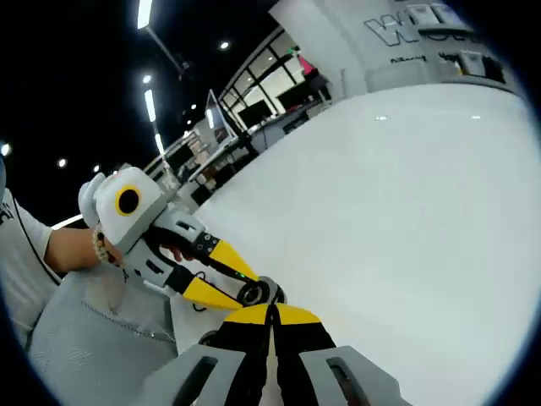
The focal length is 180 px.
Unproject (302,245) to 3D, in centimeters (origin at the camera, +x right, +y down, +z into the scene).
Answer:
(3.0, 3.1, 17.9)

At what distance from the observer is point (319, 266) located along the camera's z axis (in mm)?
147

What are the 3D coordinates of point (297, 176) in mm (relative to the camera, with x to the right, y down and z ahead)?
(45, -73, 323)

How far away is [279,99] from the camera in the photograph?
10.279 ft

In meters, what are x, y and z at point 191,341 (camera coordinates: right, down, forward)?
(-0.091, 0.141, 0.149)

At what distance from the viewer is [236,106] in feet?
14.29

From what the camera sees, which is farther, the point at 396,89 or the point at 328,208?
the point at 396,89

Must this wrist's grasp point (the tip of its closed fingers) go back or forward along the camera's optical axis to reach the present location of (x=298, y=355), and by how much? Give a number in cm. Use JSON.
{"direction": "back", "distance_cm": 7.5}

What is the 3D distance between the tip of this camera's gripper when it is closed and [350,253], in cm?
7.0

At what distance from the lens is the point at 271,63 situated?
8.699ft

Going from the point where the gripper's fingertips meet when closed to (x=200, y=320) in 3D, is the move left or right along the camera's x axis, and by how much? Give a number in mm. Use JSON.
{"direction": "left", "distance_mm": 88}

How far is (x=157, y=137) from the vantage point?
371.4 centimetres

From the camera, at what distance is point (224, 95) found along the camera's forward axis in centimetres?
416.1

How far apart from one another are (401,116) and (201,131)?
19.061 ft

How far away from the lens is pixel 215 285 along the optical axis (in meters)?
0.21

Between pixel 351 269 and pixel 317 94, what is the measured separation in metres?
2.59

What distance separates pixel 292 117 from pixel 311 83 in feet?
2.00

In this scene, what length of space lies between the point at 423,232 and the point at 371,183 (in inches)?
3.82

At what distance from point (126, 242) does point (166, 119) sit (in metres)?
4.88

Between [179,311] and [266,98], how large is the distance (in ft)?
14.42

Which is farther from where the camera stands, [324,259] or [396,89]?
[396,89]

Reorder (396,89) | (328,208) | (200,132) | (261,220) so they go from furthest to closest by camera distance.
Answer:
(200,132) → (396,89) → (261,220) → (328,208)

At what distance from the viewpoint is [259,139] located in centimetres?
216.6

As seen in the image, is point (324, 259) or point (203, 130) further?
point (203, 130)

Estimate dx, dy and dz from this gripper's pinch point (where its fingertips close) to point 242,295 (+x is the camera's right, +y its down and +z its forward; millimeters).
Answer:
(-30, 6, 14)

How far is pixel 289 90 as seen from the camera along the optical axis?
9.201 feet

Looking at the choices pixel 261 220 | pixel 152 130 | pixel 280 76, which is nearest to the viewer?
pixel 261 220
